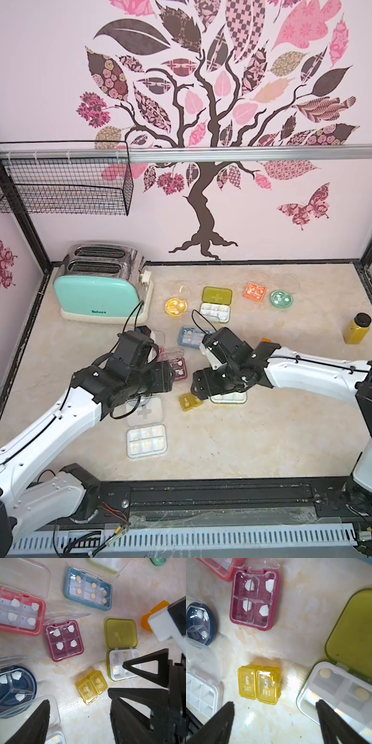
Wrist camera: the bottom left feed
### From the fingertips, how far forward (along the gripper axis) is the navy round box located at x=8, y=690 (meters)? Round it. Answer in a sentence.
The approach depth from the fingertips to the navy round box located at x=8, y=690 is about 0.05 meters.

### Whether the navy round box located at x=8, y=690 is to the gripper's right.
no

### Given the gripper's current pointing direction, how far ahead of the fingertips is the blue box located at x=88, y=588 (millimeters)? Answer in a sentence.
Looking down the gripper's axis, the fingertips are behind the blue box located at x=88, y=588 by 210 millimeters.

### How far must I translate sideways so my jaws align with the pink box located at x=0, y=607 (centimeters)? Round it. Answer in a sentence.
The lateral offset of the pink box located at x=0, y=607 from the gripper fingertips is 13 centimeters to the left.

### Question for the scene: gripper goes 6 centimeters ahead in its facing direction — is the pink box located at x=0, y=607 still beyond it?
yes

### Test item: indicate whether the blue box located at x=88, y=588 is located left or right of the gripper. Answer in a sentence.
To grasp the blue box located at x=88, y=588, the jaws have to slide right.

